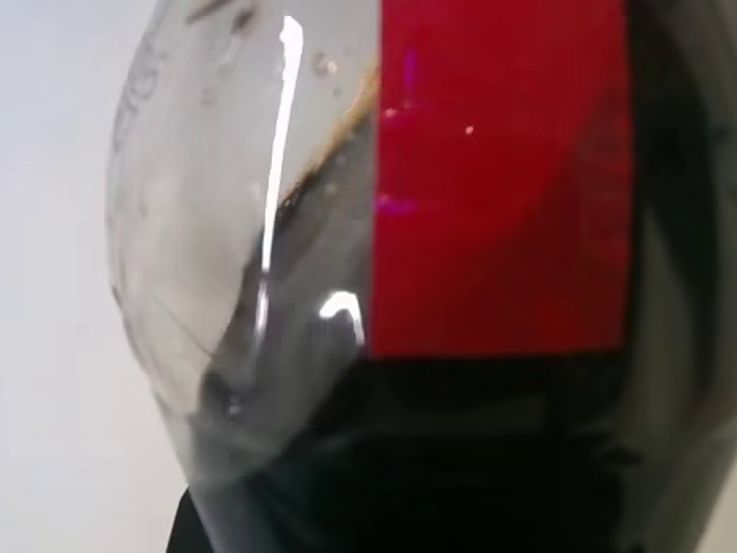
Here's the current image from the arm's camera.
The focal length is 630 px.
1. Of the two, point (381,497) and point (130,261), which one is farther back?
Point (130,261)
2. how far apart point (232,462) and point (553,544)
4.4 inches
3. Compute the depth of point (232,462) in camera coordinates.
6.4 inches
